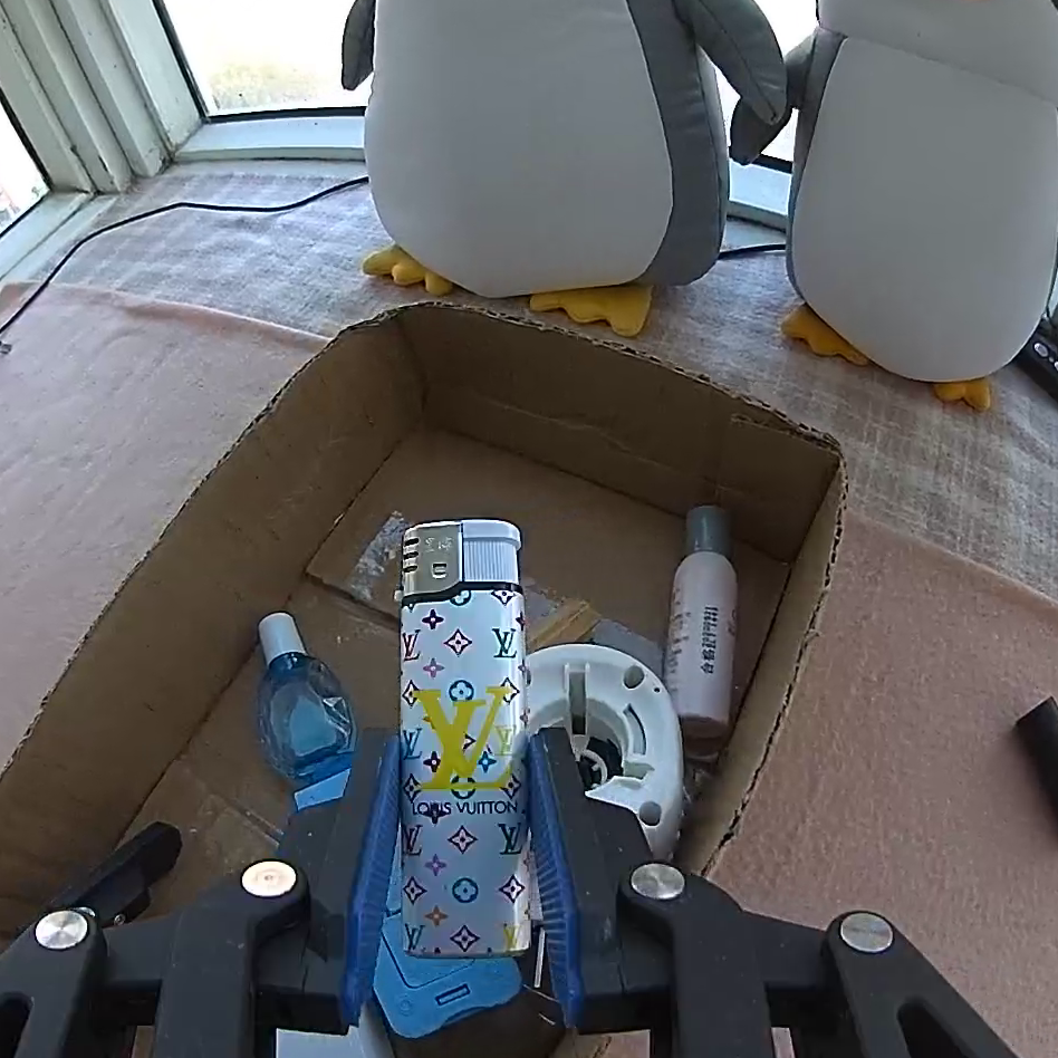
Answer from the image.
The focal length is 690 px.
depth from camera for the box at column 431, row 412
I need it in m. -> Around 0.269 m.
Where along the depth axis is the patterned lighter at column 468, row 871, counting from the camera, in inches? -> Looks like 4.3 in.
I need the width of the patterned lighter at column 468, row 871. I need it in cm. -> I'd say 2.1 cm.
